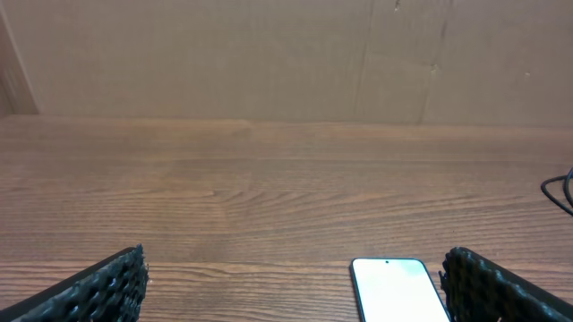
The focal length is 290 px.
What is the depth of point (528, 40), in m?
0.558
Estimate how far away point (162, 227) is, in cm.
33.8
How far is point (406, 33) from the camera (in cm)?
54.7
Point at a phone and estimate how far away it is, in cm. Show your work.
Position in the image: (395, 290)
Endpoints: (354, 290), (435, 290)
Size in the image = 435 - 354 = 81 px
Real size: about 7.6 cm
Depth = focal length * real size / size in the image = 290 * 7.6 / 81 = 27.2 cm
